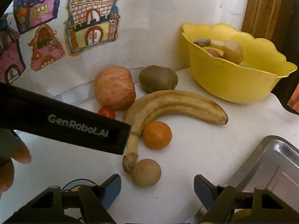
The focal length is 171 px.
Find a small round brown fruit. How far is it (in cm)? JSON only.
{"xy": [146, 172], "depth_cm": 15.7}
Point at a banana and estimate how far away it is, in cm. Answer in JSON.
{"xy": [173, 105], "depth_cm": 23.1}
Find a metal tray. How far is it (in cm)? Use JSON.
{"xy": [291, 178], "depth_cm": 18.1}
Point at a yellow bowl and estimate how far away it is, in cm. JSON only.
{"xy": [234, 80], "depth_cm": 22.0}
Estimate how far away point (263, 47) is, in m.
0.278
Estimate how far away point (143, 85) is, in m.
0.268
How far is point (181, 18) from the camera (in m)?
0.274
